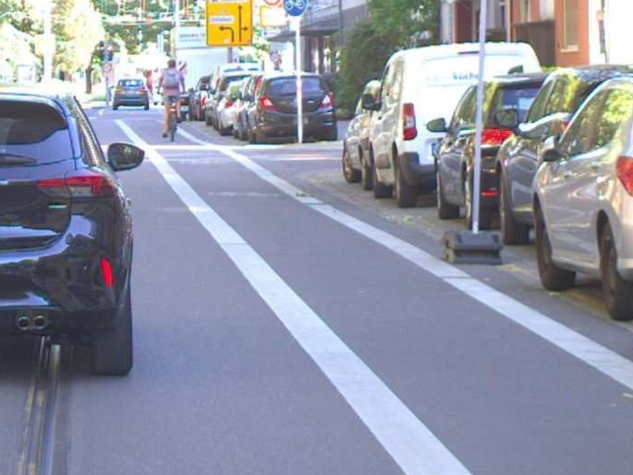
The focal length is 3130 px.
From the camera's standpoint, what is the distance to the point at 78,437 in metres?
12.8

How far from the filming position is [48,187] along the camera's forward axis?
14.5 meters

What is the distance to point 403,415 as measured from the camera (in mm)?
13936

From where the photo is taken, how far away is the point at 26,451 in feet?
40.5

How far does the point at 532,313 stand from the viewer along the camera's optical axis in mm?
19832

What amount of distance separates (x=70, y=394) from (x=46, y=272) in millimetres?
702

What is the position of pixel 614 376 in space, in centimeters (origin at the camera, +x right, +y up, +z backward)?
(150, -69, -1596)

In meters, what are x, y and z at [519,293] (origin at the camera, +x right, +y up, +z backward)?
(1.38, -0.38, -21.57)

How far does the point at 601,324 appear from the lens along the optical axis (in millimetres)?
19042

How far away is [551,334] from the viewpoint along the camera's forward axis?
18.3 meters

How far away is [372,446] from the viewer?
41.8 ft

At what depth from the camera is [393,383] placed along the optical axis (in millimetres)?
15368

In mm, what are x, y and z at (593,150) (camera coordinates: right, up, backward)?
(1878, 592, -21489)

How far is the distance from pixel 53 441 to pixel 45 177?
6.22ft
